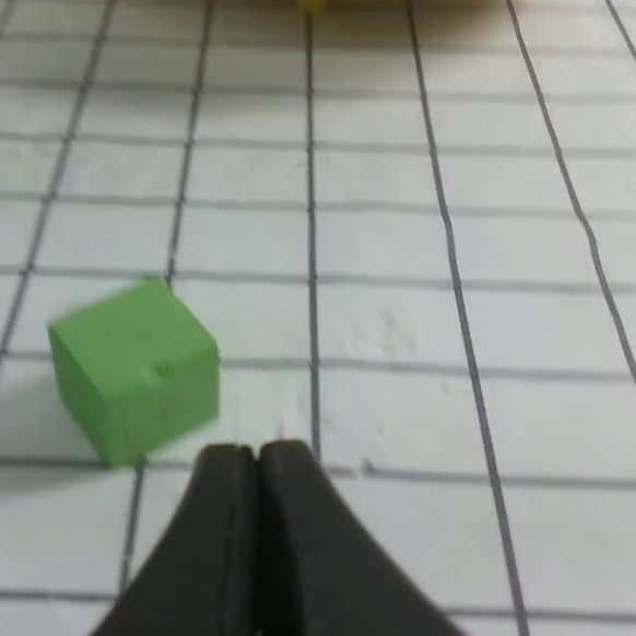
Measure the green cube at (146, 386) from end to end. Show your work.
Physical span: about 4.5 cm
Edges: (98, 301), (178, 441)
Span in pixels = sqrt((178 - 98)^2 + (441 - 301)^2) = 161 px
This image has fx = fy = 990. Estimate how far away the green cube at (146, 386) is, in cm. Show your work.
Depth = focal length * physical span / span in pixels = 990 * 4.5 / 161 = 27.7 cm
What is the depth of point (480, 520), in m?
0.260
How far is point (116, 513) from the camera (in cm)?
26.1
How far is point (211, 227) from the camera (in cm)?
35.1
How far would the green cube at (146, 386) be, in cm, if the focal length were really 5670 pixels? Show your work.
Depth = focal length * physical span / span in pixels = 5670 * 4.5 / 161 = 158.5 cm
